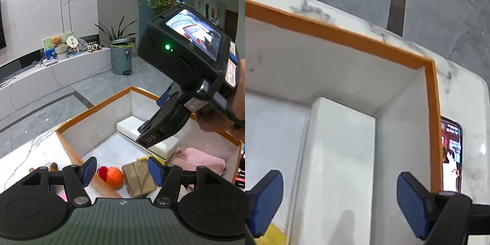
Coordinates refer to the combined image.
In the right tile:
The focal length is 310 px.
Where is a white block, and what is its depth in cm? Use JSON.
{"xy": [339, 169], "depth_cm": 25.1}
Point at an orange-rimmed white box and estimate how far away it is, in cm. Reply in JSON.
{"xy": [290, 21], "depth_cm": 20.0}
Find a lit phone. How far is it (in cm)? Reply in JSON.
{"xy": [452, 153], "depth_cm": 32.9}
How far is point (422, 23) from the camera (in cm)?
108.5
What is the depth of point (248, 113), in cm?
27.2
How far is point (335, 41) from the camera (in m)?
0.214
